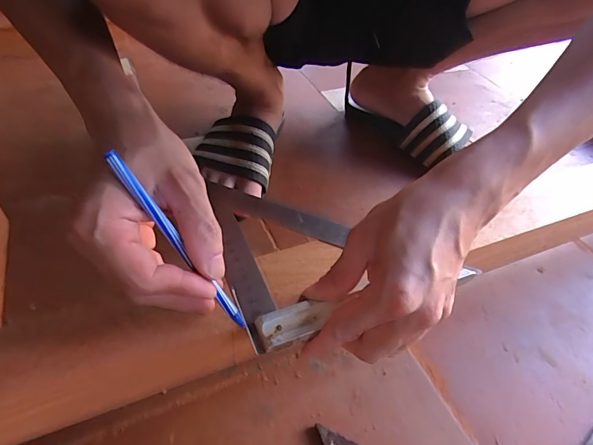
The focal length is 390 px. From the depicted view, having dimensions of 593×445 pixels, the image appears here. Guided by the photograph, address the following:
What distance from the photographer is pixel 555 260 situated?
1.586ft

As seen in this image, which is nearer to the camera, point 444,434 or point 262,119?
point 444,434

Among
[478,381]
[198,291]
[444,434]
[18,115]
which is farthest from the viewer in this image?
[18,115]

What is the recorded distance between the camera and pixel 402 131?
0.613 meters

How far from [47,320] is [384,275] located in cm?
22.1

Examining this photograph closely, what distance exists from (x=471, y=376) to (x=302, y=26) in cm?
39.9

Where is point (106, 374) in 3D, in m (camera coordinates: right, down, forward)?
(-0.122, 0.098, 0.254)

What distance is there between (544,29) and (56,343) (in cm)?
56.2

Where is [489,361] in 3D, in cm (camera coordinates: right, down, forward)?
(18.7, 13.5, 38.1)

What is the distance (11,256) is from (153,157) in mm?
303

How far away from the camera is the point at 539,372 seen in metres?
0.377

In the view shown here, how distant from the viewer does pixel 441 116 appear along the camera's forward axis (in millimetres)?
565

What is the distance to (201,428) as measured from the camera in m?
0.320

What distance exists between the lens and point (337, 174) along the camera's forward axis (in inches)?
22.61

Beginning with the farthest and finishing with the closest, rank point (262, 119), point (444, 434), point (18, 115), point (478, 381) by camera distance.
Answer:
point (18, 115)
point (262, 119)
point (478, 381)
point (444, 434)

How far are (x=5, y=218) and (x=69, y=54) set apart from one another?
0.836ft

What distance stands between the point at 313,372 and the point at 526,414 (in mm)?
192

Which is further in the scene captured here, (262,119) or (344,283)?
(262,119)

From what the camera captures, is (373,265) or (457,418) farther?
(457,418)

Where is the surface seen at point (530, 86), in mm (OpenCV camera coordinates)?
(447, -261, 753)

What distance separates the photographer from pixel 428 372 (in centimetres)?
36.7

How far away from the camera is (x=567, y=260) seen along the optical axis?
484mm

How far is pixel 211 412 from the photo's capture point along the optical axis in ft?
1.084
